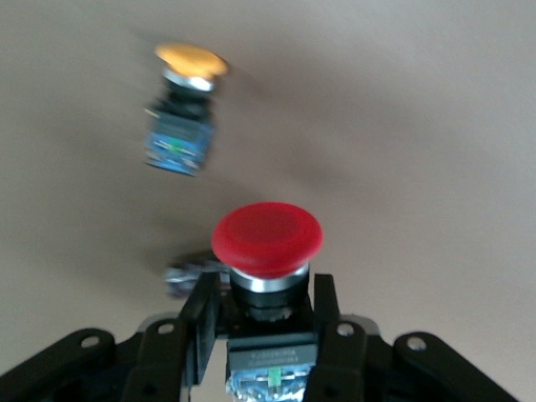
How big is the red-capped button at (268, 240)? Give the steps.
Real size ≈ 3.9 cm
Endpoints: (212, 240), (322, 240)
Apparent size = 322 - 212 = 110 px
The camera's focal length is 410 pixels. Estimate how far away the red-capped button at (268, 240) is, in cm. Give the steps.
Depth = focal length * real size / apparent size = 410 * 3.9 / 110 = 14.5 cm
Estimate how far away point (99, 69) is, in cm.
27.8
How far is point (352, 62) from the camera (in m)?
0.274
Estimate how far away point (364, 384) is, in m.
0.099
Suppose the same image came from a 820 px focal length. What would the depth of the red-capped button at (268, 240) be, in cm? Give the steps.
Depth = focal length * real size / apparent size = 820 * 3.9 / 110 = 29.1 cm
